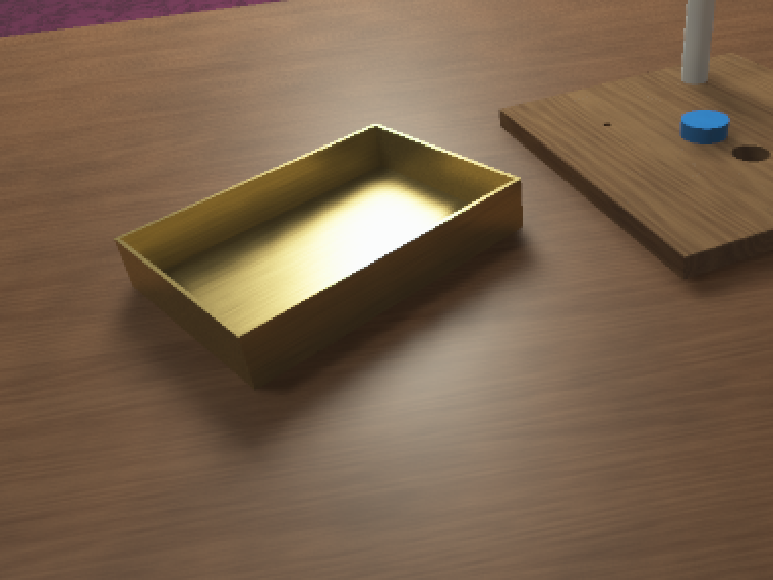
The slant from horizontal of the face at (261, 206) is 90°.
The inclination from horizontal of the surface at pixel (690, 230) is 0°.
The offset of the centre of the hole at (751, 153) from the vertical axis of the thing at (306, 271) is 22 centimeters.
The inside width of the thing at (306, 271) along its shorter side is 11 centimeters.
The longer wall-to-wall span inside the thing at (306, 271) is 15 centimeters.
